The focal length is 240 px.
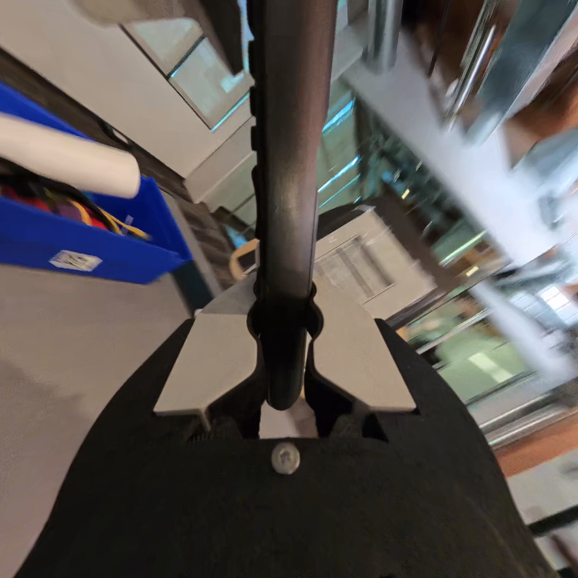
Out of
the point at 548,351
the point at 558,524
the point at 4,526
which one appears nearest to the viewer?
the point at 4,526

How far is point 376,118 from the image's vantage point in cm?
341.8

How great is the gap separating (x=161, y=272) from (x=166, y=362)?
397mm

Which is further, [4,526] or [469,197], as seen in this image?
[469,197]

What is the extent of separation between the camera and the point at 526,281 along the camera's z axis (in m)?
2.50

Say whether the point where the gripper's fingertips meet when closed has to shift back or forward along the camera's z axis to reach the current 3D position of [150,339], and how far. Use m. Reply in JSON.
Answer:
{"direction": "forward", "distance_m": 0.235}

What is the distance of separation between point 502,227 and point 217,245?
3.01 metres

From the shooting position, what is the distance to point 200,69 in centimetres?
247.5

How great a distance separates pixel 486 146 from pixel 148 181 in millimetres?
3168

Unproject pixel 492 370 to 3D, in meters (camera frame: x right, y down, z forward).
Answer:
(3.102, 1.238, 3.688)

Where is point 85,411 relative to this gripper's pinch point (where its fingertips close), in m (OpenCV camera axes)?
(-0.214, 0.136, 0.111)

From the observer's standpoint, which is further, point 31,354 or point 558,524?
point 558,524

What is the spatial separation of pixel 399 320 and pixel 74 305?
0.50 m

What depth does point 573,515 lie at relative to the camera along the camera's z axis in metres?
1.17

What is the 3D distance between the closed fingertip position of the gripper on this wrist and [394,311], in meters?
0.38

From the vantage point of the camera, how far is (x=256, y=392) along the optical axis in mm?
73

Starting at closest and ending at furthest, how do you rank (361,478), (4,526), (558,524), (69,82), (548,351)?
(361,478)
(4,526)
(558,524)
(69,82)
(548,351)

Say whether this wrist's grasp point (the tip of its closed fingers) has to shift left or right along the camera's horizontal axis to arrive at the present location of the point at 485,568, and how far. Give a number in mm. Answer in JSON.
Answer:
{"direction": "right", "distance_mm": 31}

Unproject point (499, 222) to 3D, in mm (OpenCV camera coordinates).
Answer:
(2003, -631, 2304)

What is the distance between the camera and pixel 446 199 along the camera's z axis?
321.7cm

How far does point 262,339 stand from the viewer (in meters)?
0.10

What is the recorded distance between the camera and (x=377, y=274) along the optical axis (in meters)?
0.48

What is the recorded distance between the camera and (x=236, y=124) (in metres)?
3.12

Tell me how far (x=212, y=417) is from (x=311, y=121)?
87 millimetres

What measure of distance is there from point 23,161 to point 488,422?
520.7 cm

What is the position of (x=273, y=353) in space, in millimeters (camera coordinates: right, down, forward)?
(-7, 28, 106)

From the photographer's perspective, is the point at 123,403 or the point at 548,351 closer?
the point at 123,403
